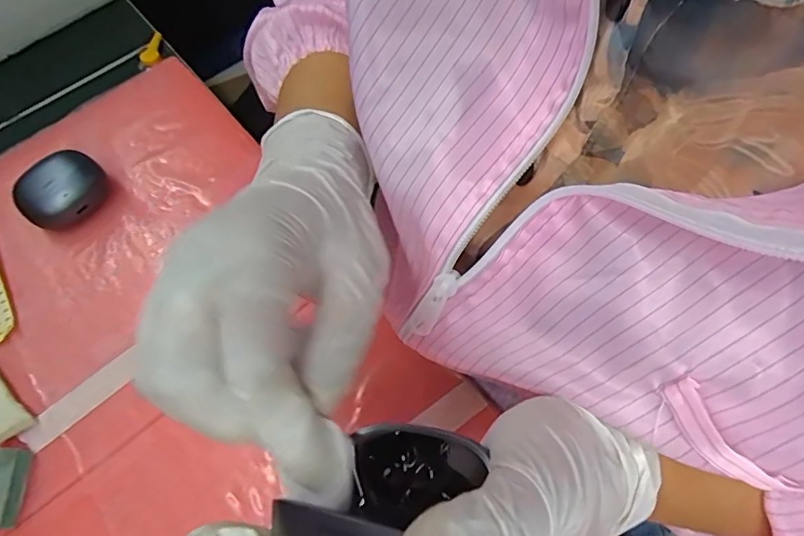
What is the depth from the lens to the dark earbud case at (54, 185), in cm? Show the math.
Edges: (25, 217), (97, 163)
Physical span across the line of sight ≈ 6.3 cm
Span in pixels = √((97 - 25)² + (217 - 163)²) = 90 px
Focal length ≈ 510 px
Distance from the camera = focal length × physical span / span in pixels = 510 × 6.3 / 90 = 35.7 cm
